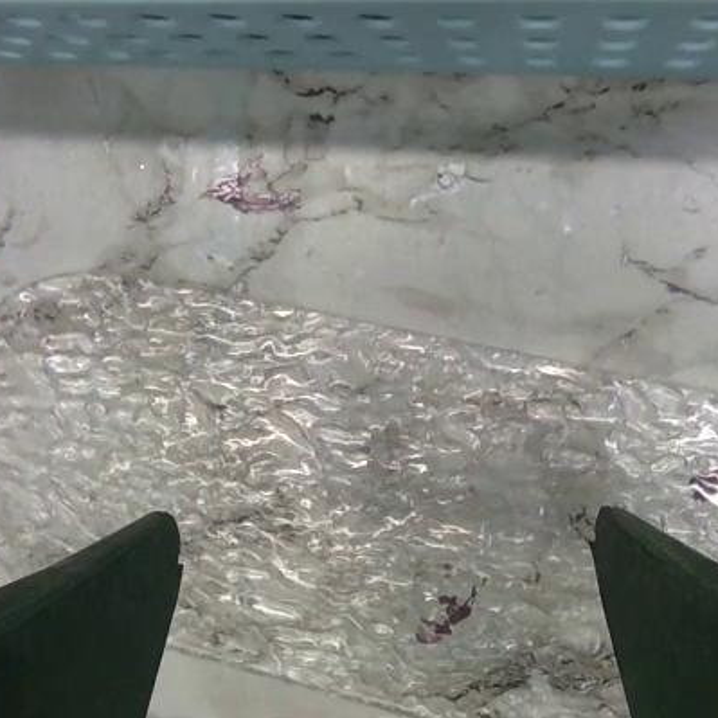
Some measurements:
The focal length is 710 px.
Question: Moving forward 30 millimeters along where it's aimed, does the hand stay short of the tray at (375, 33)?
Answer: yep

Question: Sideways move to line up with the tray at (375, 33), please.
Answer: left by 2 millimeters

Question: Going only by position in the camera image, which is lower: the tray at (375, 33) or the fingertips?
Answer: the fingertips

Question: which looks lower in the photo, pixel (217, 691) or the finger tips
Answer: pixel (217, 691)

